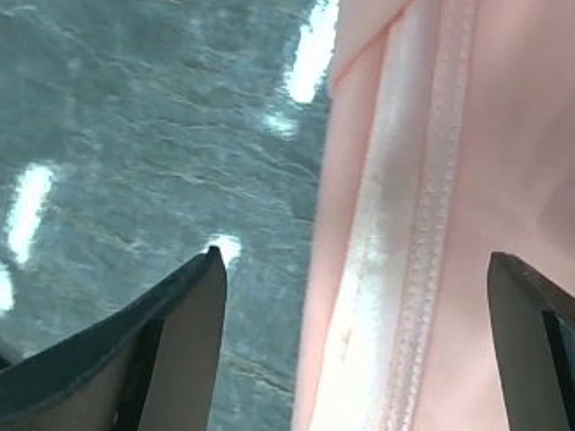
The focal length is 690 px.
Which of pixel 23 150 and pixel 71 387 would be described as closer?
pixel 71 387

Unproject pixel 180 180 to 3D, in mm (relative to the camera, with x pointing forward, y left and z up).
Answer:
(206, 31, 11)

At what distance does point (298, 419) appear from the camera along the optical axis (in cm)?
21.1

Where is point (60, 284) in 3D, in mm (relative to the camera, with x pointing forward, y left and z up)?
(247, 77, -23)

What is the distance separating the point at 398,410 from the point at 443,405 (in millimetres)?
13

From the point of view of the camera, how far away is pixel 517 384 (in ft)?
0.402

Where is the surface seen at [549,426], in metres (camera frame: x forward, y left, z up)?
(0.102, -0.040, -0.032)

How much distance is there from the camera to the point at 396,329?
7.09 inches

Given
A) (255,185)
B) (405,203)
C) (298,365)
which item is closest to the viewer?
(405,203)

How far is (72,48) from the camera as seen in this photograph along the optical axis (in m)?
0.203

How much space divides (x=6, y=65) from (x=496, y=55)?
0.149 meters

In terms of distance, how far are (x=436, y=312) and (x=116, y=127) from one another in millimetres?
107

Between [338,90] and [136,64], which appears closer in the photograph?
[338,90]

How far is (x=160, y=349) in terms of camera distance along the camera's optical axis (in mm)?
107

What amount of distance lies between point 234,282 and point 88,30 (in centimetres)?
8.4

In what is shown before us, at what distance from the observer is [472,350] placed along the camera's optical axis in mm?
176

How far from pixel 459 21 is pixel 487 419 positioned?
0.338ft

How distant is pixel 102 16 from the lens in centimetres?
19.4

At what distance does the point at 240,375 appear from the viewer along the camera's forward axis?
0.749 feet

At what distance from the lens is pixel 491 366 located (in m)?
0.175

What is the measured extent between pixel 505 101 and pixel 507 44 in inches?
0.50

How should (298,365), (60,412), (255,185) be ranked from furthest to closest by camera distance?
(298,365)
(255,185)
(60,412)

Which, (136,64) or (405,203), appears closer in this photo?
(405,203)
